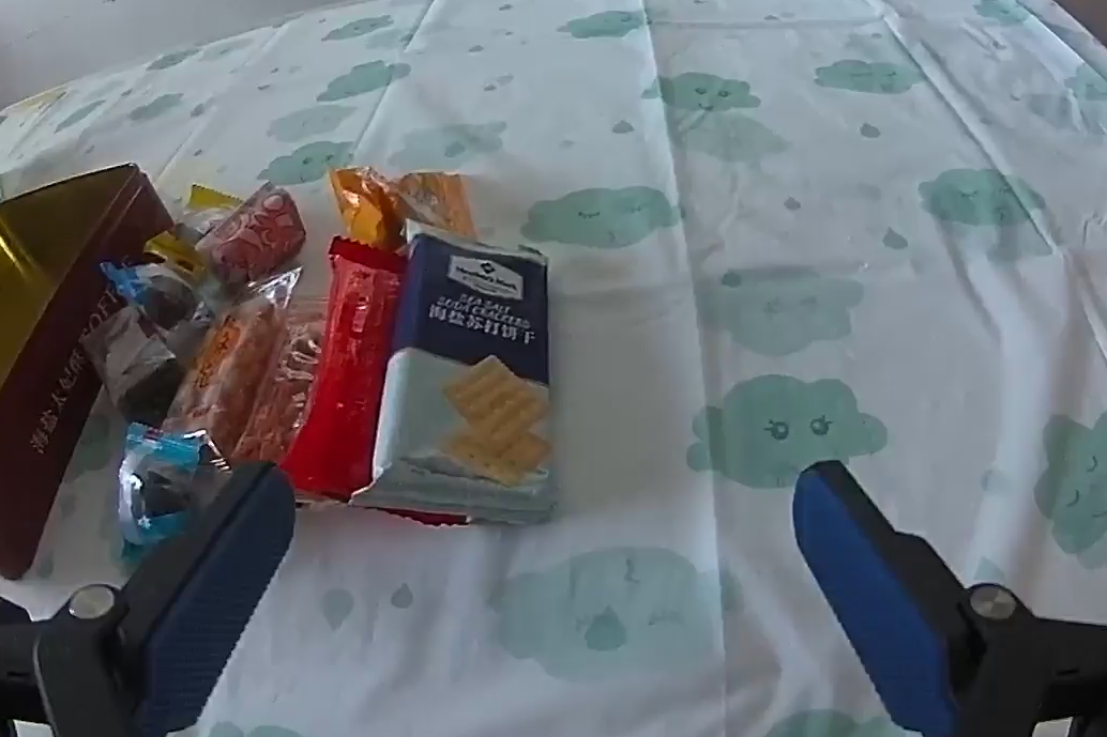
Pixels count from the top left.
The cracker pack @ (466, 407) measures 6cm across.
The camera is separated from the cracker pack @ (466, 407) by 21cm.
